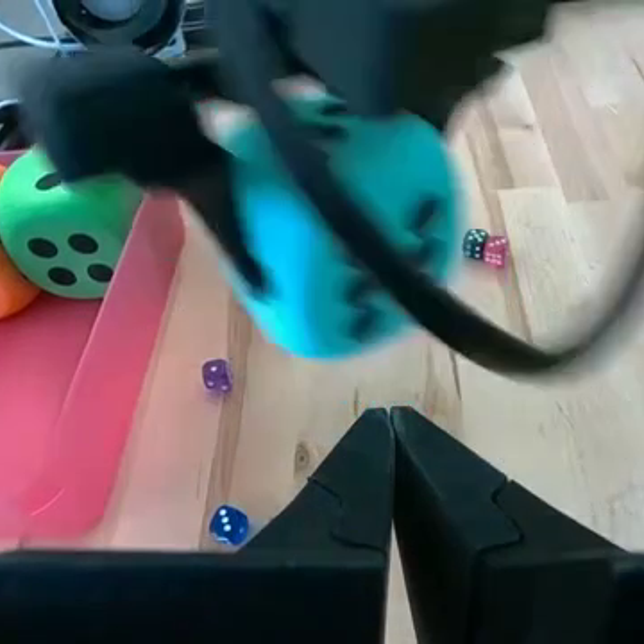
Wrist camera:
- How far is the green die at <67, 222> laterally from where the fingertips are?
- 6.7 inches left
- How far in front of the end effector tip, along its axis, is the green die at <67, 222>?
- 9.5 inches
